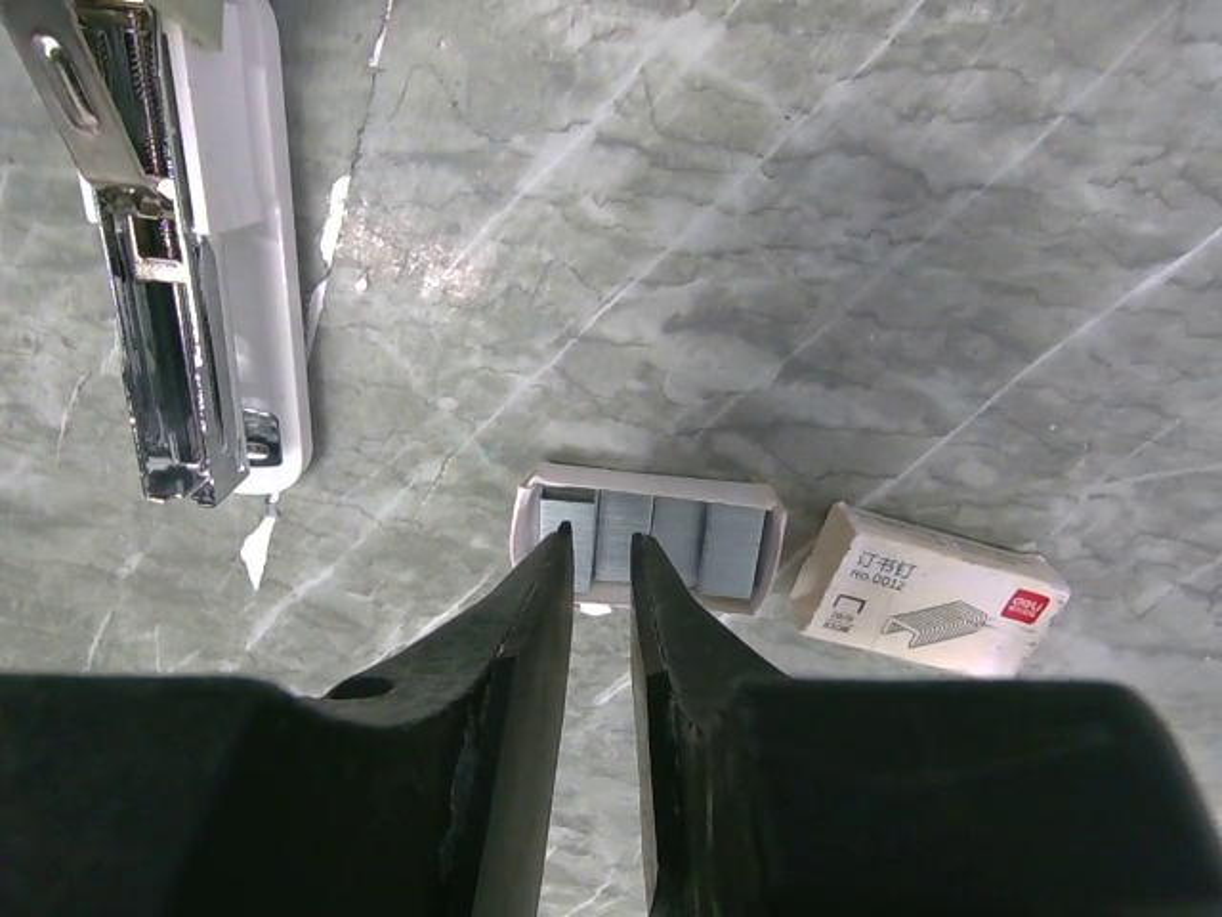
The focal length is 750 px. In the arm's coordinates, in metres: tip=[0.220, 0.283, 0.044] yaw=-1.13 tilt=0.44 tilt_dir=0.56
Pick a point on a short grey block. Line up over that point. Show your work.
Short grey block: pixel (732, 526)
Spot straight below the gripper: (608, 491)
Offset right in the image ≈ 0.028 m
Offset up in the image ≈ -0.006 m
Image right, in the arm's axes = (cos(yaw), sin(yaw)) = (cos(-1.13), sin(-1.13)) = (0.427, -0.904)
Image up, in the arm's axes = (-sin(yaw), cos(yaw)) = (0.904, 0.427)
Move = offset right × image right + offset up × image up = 0.028 × (0.427, -0.904) + (-0.006) × (0.904, 0.427) = (0.007, -0.028) m
Goal = tip + move = (0.220, 0.283) + (0.007, -0.028) = (0.227, 0.255) m
Length of the move = √(0.007² + (-0.028)²) = 0.029 m
Lined up before the move (within 0.02 m)? 0.029 ≥ 0.02, so no
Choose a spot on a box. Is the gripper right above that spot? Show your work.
Box: pixel (902, 591)
Spot straight below the gripper: (608, 491)
Offset right in the image ≈ 0.068 m
Offset up in the image ≈ -0.021 m
Image right, in the arm's axes = (cos(yaw), sin(yaw)) = (cos(-1.13), sin(-1.13)) = (0.427, -0.904)
Image up, in the arm's axes = (-sin(yaw), cos(yaw)) = (0.904, 0.427)
Move = offset right × image right + offset up × image up = 0.068 × (0.427, -0.904) + (-0.021) × (0.904, 0.427) = (0.010, -0.070) m
Goal = tip + move = (0.220, 0.283) + (0.010, -0.070) = (0.230, 0.213) m
Length of the move = √(0.010² + (-0.070)²) = 0.071 m
Lined up (within 0.02 m)? 0.071 ≥ 0.02, so no
